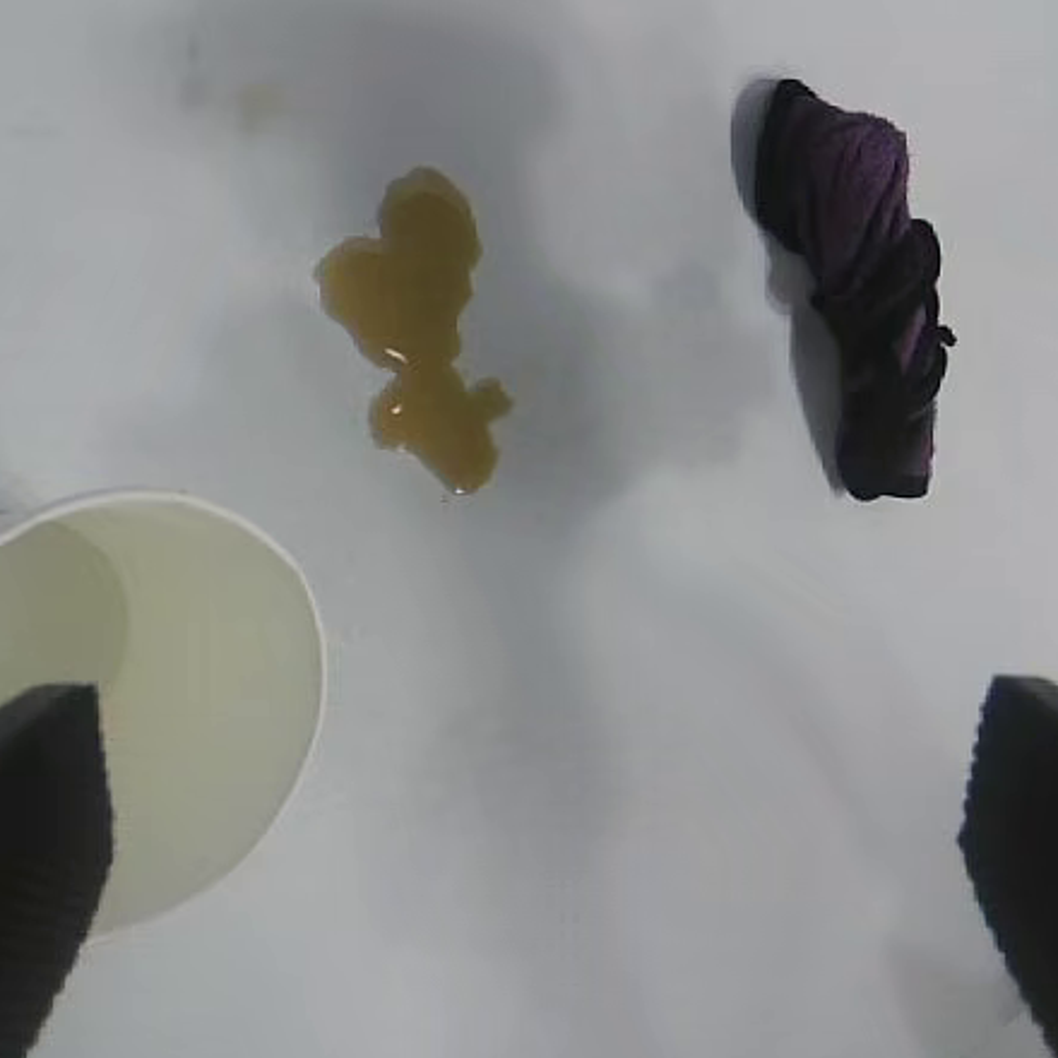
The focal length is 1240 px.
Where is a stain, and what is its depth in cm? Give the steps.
Position in the image: (400, 289)
Opposite edges: (384, 198), (448, 487)
Apparent size = √((448 - 384)² + (487 - 198)²) = 296 px
True size ≈ 7.0 cm
Distance from the camera = focal length × true size / apparent size = 1240 × 7.0 / 296 = 29.3 cm
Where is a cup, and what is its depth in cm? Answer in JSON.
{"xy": [155, 597], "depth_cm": 24.6}
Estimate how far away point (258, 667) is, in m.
0.211
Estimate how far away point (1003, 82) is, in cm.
42.6
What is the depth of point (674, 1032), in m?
0.362
